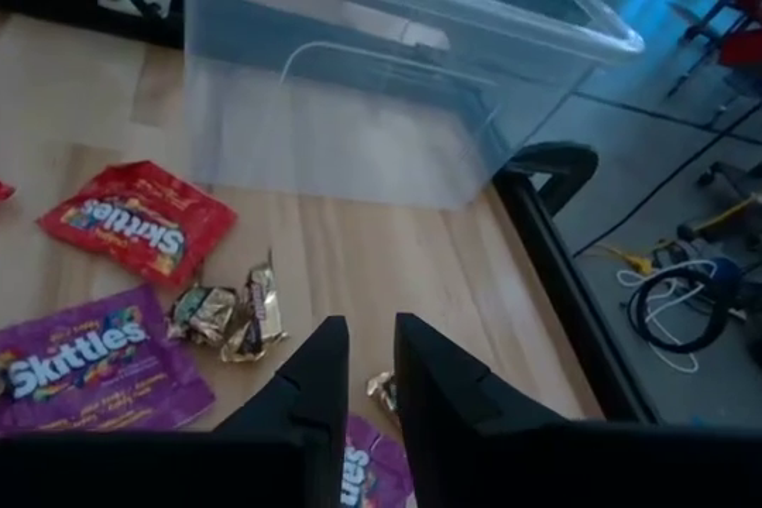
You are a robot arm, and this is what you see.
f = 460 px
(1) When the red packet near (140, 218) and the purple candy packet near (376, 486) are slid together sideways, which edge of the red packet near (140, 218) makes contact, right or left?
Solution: Right.
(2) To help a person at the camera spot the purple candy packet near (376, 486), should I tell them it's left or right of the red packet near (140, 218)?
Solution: Right.
